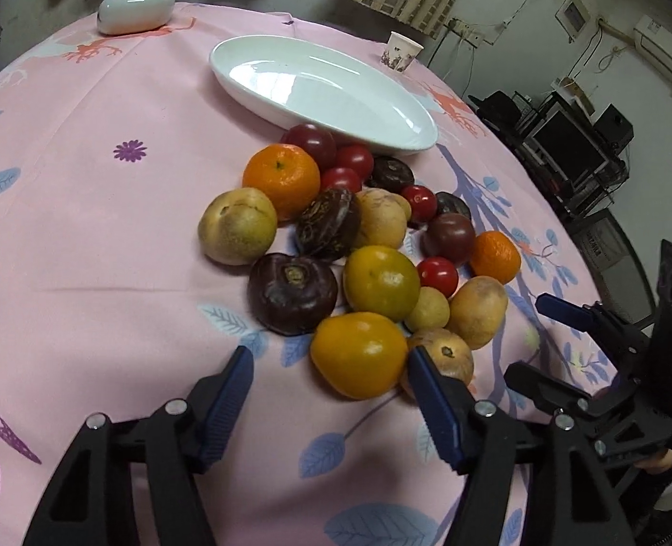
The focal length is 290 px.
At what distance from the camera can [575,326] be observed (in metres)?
0.176

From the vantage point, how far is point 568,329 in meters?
0.249

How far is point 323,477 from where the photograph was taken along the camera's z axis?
0.102 m

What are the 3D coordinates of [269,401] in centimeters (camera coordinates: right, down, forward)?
(-2.8, 5.4, 11.2)

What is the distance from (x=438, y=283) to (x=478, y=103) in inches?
56.98

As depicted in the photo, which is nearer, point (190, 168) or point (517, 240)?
point (190, 168)

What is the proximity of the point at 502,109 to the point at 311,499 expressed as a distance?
1552 millimetres

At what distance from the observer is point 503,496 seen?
1.54 inches

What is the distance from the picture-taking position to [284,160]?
5.77 inches

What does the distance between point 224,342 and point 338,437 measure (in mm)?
65

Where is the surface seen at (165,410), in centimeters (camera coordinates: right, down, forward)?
(-4.7, 3.8, 6.4)

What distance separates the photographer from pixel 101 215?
11.9 cm

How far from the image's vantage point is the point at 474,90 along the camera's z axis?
1.196m

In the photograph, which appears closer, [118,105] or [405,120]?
[118,105]

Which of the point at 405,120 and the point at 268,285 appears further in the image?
the point at 405,120

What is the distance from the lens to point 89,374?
0.270 feet

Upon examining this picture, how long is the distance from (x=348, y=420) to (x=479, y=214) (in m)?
0.256

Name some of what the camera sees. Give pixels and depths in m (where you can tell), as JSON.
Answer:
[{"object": "white lidded dish", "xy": [135, 9]}, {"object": "empty white oval plate", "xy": [328, 91], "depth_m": 0.294}, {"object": "paper cup", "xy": [400, 51], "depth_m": 0.442}, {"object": "tan fruit", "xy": [442, 358]}, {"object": "yellow-orange tomato", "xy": [358, 353], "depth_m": 0.109}]
